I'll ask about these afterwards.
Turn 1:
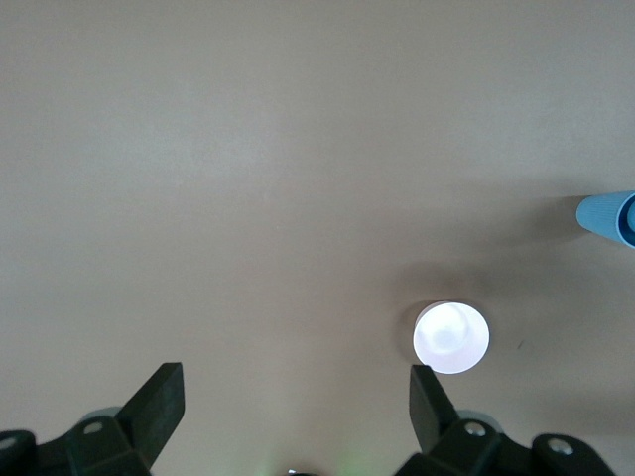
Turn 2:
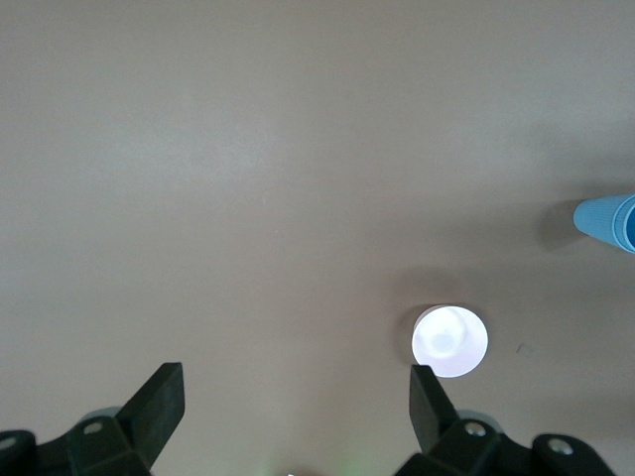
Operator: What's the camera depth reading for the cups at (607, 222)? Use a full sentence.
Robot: In camera coordinates, the cups at (607, 222) have a depth of 522 mm.
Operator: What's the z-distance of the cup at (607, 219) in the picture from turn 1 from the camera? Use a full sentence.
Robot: By my estimate, the cup at (607, 219) in the picture from turn 1 is 527 mm from the camera.
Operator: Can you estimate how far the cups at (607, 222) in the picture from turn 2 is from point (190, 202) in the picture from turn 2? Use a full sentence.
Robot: The cups at (607, 222) in the picture from turn 2 lies at a distance from point (190, 202) in the picture from turn 2 of about 615 mm.
